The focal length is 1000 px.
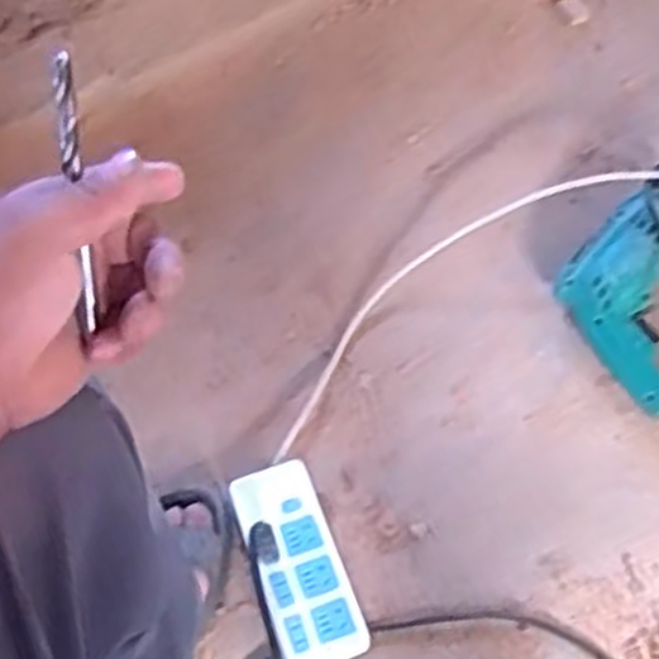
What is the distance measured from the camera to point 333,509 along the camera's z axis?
96.9cm

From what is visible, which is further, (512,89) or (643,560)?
(512,89)

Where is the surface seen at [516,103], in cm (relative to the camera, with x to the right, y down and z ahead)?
(22.7, -27.5, 121.1)

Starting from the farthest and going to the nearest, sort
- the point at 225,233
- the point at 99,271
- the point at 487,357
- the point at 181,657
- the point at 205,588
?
the point at 225,233 > the point at 487,357 > the point at 205,588 > the point at 181,657 > the point at 99,271

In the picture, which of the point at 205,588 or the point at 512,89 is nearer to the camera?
the point at 205,588

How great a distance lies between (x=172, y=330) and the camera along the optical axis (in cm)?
109.3

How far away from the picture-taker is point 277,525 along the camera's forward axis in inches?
36.39

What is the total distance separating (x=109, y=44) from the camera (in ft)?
4.16

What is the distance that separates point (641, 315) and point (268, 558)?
0.46 m

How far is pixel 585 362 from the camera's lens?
1.03 metres

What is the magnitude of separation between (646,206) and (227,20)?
58.2 cm

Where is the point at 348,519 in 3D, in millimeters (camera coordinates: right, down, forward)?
(18, 182, 963)

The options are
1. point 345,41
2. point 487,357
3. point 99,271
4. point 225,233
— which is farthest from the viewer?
point 345,41

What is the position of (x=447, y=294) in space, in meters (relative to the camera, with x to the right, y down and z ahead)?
(0.125, -0.038, 1.066)

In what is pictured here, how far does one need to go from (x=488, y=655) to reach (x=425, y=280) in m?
0.39

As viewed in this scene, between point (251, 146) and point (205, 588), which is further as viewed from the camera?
point (251, 146)

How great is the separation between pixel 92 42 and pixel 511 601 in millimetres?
844

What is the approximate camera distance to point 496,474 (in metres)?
0.98

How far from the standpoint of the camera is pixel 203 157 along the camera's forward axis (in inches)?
47.14

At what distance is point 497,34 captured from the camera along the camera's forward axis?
4.178 ft

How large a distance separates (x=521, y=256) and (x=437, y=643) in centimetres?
41.3

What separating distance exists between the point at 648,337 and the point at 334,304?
0.33 metres

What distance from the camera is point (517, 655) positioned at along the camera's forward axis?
0.90m
